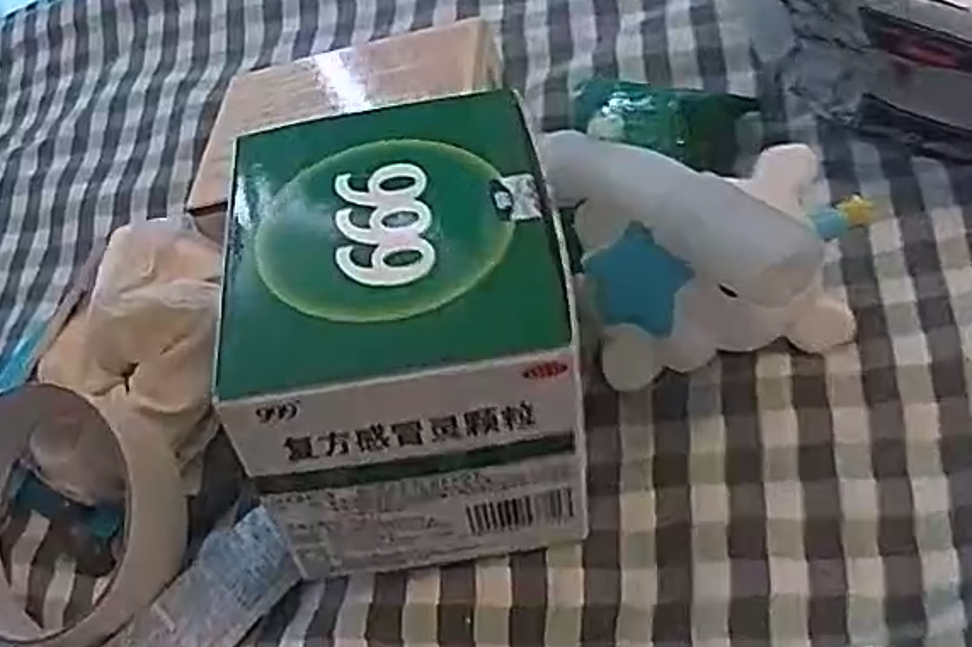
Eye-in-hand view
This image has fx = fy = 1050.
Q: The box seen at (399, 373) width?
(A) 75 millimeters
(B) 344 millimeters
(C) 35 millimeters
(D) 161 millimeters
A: (A)
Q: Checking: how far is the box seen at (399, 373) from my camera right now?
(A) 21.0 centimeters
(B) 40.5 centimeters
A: (A)
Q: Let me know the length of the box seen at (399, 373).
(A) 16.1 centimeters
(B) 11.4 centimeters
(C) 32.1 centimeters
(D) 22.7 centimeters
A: (B)
